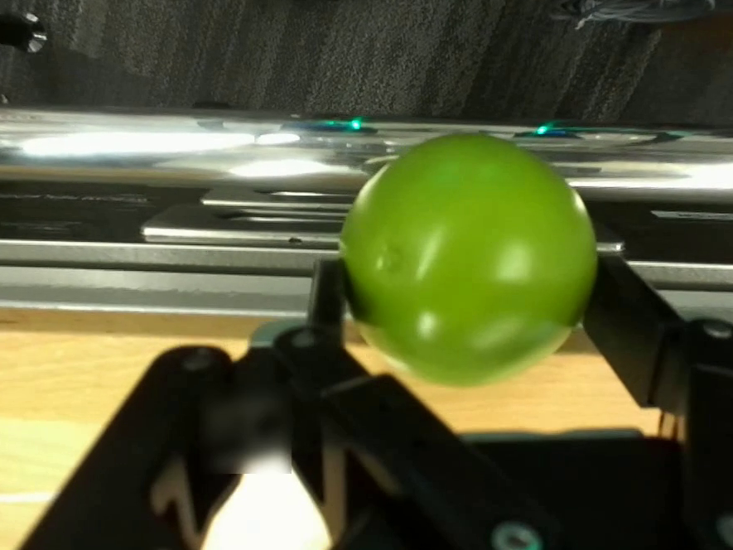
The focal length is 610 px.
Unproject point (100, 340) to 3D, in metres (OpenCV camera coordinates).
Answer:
(-0.082, 0.020, 0.190)

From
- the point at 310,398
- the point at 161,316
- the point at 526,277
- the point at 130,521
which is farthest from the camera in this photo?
the point at 161,316

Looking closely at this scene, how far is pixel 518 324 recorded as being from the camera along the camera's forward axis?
5.31 inches

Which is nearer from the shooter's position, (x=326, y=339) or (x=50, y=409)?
(x=326, y=339)

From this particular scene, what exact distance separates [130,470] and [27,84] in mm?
1120

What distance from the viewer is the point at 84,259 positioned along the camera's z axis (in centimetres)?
19.5

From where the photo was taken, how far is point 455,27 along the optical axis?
0.94 m

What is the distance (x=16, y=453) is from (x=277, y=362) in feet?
0.47

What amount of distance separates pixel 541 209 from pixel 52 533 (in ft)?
0.36

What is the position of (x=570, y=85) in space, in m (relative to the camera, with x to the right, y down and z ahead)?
(0.322, -0.299, 0.953)

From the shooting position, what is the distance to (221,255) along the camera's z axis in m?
0.19

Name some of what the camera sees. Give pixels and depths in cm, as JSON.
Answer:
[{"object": "metal rail", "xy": [123, 142], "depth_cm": 19.2}]

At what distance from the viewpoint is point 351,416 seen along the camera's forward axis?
3.46 inches

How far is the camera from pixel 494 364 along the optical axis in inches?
5.54

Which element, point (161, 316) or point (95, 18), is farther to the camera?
point (95, 18)

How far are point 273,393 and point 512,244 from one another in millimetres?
61

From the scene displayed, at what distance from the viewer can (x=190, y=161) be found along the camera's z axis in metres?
0.19

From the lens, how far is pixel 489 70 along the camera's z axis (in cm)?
95.5
